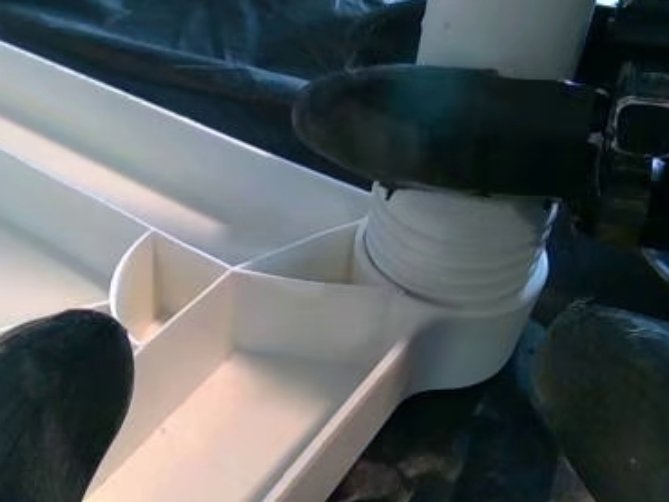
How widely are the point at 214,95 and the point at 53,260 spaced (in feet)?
0.39

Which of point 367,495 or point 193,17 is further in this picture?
point 193,17

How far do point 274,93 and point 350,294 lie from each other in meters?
0.15

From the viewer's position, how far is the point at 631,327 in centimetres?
8.8

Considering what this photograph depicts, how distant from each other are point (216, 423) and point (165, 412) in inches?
0.52

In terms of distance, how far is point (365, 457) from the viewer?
18.6cm

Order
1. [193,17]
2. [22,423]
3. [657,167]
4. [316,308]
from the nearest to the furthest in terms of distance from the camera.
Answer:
[22,423] < [657,167] < [316,308] < [193,17]

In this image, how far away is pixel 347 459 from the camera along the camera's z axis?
172 millimetres

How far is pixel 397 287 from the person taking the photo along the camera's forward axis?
0.19 meters

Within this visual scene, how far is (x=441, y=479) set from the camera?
18.2 cm

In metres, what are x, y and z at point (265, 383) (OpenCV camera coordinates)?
(-0.018, 0.035, 0.193)

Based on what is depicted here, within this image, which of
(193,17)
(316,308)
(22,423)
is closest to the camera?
(22,423)

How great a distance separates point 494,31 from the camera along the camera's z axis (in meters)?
0.15

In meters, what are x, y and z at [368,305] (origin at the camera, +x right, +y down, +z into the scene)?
(0.009, 0.014, 0.187)

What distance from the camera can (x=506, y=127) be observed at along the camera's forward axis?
147 mm

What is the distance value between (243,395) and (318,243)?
0.148 feet

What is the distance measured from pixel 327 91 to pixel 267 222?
8.2 centimetres

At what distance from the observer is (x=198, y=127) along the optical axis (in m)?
0.24

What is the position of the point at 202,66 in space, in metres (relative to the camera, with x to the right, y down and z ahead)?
(-0.058, -0.080, 0.322)

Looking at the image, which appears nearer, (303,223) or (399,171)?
(399,171)

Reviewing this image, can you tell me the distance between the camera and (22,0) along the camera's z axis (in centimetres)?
37.5

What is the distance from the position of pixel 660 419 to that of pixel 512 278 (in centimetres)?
10.5
